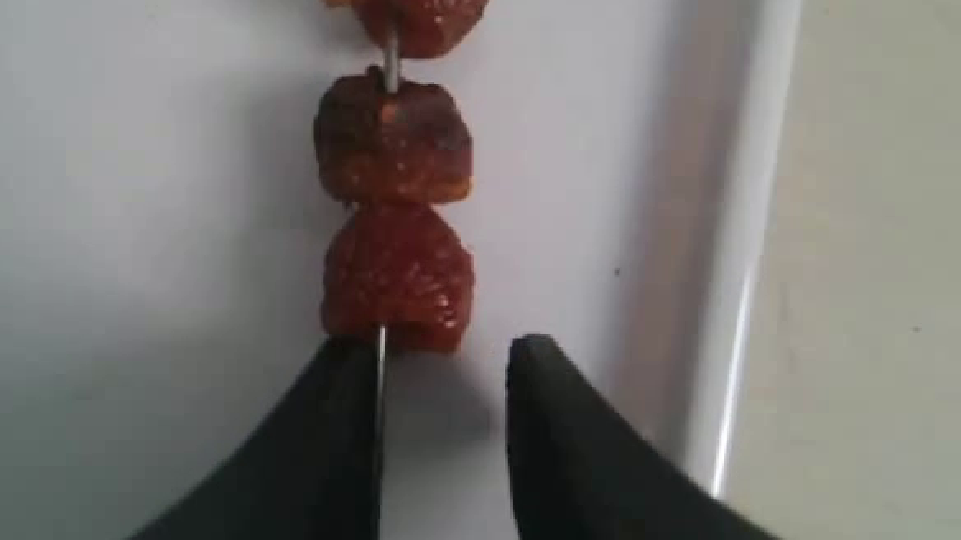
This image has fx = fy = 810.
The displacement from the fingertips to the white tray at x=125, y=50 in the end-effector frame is 58 mm left, 42 mm up and 50 mm forward.
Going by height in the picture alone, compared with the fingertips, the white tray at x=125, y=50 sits higher.
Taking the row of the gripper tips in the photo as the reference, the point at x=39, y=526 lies below it.
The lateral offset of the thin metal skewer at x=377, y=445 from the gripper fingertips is 9 mm left.
